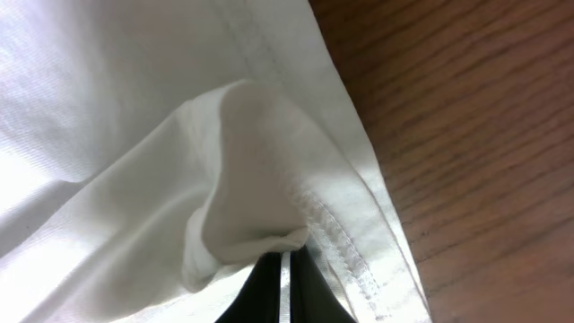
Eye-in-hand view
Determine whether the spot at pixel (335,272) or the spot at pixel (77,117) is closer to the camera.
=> spot at pixel (77,117)
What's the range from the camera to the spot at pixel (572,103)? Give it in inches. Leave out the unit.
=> 3.2
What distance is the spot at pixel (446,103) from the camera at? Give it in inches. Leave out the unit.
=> 3.1
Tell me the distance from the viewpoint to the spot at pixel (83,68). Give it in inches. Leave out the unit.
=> 2.8
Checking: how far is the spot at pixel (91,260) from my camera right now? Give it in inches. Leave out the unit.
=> 3.6
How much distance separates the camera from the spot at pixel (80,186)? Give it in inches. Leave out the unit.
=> 3.2
